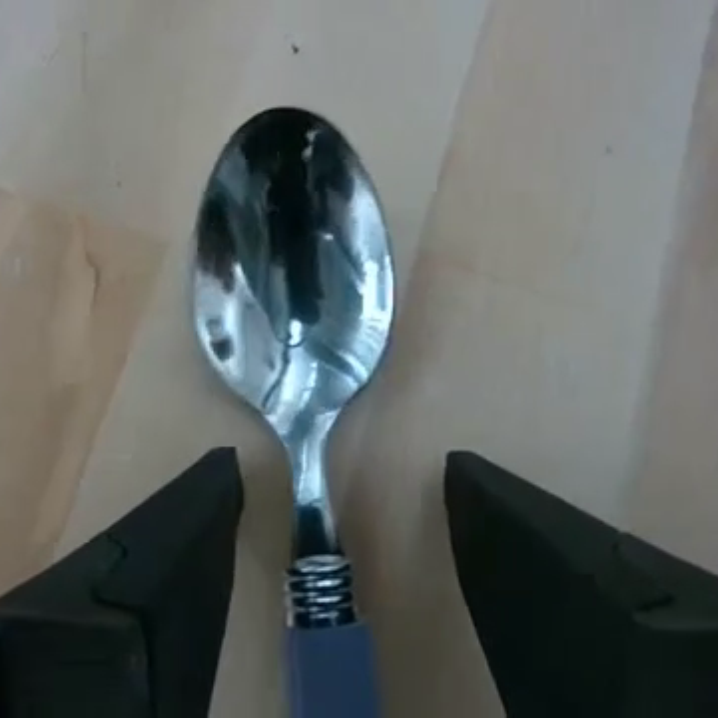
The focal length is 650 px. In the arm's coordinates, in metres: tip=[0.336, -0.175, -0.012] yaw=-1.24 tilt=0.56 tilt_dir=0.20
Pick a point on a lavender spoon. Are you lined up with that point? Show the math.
Lavender spoon: at (296, 300)
Spot straight below the gripper: (341, 477)
Gap right in the picture ≈ -0.009 m
Gap up in the picture ≈ 0.026 m
Picture right, in the arm's axes = (cos(yaw), sin(yaw)) = (cos(-1.24), sin(-1.24)) = (0.325, -0.946)
Picture up, in the arm's axes = (-sin(yaw), cos(yaw)) = (0.946, 0.325)
Move = gap right · picture right + gap up · picture up = -0.009 · (0.325, -0.946) + 0.026 · (0.946, 0.325) = (0.022, 0.017) m
Target = tip + move = (0.336, -0.175) + (0.022, 0.017) = (0.358, -0.158) m
Length of the move = √(0.022² + 0.017²) = 0.028 m
Lined up (within 0.02 m)? 0.028 ≥ 0.02, so no
